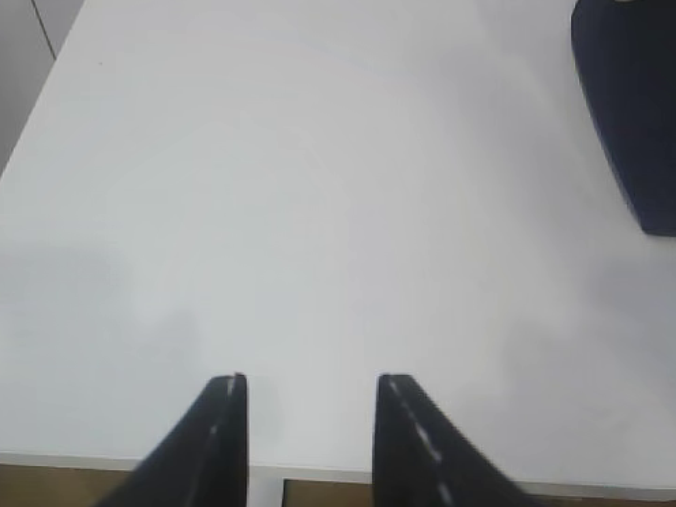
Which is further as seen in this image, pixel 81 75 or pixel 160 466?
pixel 81 75

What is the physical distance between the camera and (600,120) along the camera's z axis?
447 mm

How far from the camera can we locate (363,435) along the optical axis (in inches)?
13.06

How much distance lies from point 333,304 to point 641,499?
0.176 m

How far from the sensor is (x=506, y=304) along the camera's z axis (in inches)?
15.01

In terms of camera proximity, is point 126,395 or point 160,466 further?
point 126,395

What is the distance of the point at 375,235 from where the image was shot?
1.348ft

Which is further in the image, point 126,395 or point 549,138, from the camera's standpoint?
point 549,138

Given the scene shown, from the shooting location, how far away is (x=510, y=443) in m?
0.333

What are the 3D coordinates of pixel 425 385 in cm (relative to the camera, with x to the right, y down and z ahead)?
(4.5, 6.8, 35.0)

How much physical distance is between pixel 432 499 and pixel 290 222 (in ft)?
1.120

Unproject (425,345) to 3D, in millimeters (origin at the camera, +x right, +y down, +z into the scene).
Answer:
(47, 49, 364)

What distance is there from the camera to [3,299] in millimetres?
377

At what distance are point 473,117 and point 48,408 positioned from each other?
1.081 ft

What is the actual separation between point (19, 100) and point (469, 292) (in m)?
0.930

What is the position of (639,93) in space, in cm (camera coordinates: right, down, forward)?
(17.0, -9.1, 39.3)

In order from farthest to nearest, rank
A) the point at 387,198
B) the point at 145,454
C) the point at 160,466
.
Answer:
the point at 387,198, the point at 145,454, the point at 160,466

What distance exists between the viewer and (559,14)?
1.818 feet

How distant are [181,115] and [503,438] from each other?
0.308 m

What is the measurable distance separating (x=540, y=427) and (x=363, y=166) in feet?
0.648

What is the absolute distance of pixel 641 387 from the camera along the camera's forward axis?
0.353m

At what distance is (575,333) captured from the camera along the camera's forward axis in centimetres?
37.1

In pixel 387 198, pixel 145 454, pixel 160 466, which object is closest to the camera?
pixel 160 466
